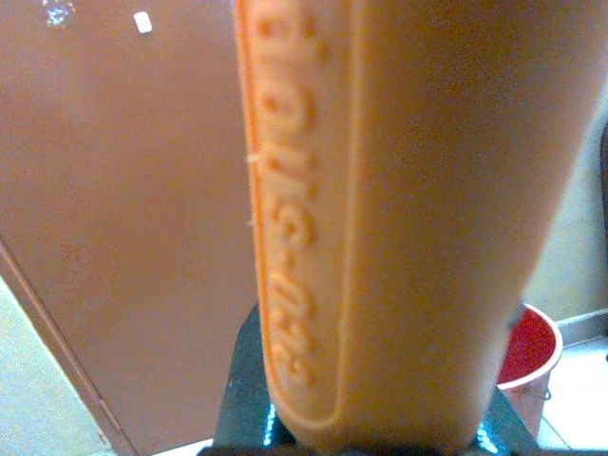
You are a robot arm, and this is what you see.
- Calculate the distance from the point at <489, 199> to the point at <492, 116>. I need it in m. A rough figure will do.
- Roughly 0.01 metres in a straight line.
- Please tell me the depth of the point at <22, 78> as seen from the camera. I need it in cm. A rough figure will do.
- I'd say 61 centimetres.
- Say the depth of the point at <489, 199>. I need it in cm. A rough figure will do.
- Its depth is about 5 centimetres.
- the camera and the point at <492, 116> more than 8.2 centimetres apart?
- no
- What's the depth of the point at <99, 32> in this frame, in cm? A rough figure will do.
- It's roughly 60 centimetres from the lens.
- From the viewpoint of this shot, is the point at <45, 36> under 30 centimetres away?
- no
